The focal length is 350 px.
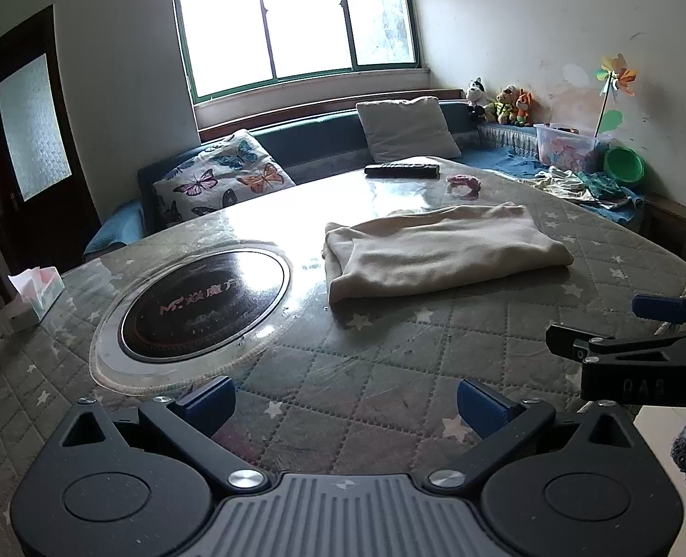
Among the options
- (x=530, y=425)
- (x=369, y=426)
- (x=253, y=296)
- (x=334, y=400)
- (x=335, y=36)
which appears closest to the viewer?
(x=530, y=425)

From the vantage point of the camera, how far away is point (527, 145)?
1.79 metres

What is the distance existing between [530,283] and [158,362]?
39.0cm

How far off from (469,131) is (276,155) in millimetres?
1336

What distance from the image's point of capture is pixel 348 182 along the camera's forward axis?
0.70 metres

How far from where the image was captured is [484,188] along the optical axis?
57.8cm

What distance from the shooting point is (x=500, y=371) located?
236 mm

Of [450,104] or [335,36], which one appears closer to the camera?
[450,104]

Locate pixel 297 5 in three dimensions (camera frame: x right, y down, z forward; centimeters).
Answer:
(-37.9, -224.3, 214.0)

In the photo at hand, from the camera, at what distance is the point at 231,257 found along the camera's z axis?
486 millimetres

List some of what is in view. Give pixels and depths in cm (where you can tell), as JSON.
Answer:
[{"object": "tissue box", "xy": [34, 293]}, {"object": "quilted table", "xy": [391, 365], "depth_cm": 26.3}, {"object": "remote", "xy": [401, 169], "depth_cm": 70.4}, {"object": "round black cooktop", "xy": [201, 309], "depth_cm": 37.7}, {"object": "beige garment", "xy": [443, 249], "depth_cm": 35.9}]

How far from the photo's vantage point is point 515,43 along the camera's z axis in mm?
1687

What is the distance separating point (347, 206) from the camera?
1.905ft

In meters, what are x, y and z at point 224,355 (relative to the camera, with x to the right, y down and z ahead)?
(-0.110, 0.071, 0.300)

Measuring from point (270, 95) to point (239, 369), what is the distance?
2565mm

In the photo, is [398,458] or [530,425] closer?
[530,425]

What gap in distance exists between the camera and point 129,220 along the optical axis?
1.35 m

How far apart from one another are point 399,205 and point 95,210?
200.8 cm
